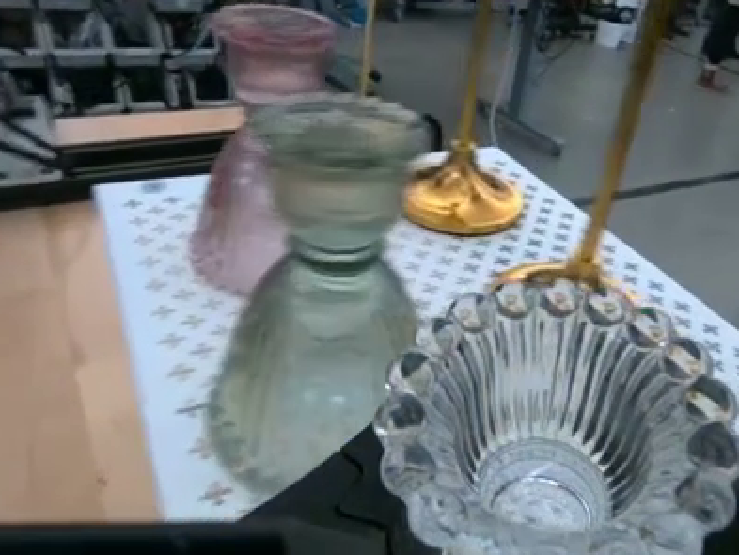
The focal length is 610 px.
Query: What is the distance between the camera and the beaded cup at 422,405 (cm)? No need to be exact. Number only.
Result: 8
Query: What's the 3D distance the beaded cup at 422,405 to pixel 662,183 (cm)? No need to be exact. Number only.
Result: 297
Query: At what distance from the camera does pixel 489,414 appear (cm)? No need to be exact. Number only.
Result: 9
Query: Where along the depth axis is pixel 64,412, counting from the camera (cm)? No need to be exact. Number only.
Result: 36
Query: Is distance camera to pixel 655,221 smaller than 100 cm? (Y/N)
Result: N
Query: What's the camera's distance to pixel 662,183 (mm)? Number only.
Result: 2683
